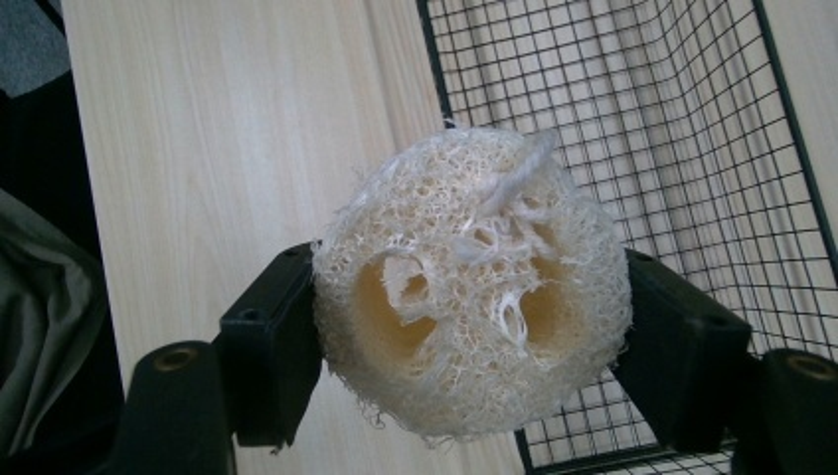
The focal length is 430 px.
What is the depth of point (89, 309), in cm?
38.0
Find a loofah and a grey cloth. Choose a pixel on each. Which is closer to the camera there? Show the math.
Loofah: pixel (473, 303), depth ≈ 6.9 cm
Grey cloth: pixel (54, 301), depth ≈ 37.1 cm
Comparison: 6.9 < 37.1
Answer: loofah
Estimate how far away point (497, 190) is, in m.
0.065
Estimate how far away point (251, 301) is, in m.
0.070
